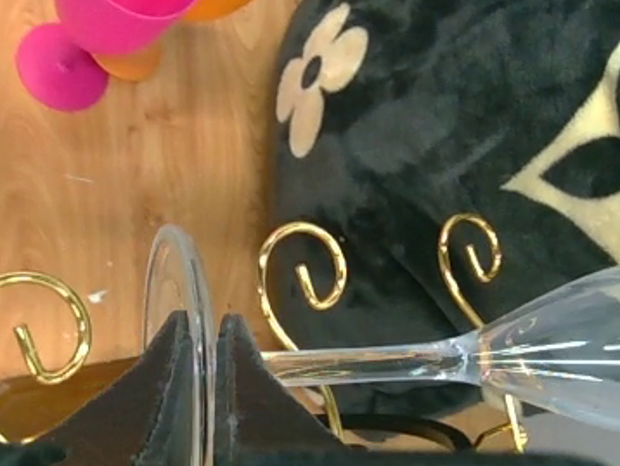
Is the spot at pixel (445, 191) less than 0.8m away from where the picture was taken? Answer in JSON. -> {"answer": true}
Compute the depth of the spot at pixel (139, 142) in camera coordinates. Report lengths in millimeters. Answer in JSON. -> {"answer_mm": 554}
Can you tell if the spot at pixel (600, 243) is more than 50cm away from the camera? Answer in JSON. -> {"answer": false}
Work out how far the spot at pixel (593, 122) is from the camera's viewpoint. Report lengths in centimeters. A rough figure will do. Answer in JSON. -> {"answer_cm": 38}
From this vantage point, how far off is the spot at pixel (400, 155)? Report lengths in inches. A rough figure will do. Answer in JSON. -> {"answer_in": 18}
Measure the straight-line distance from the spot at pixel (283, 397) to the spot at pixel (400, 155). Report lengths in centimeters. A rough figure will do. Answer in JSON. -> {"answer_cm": 37}
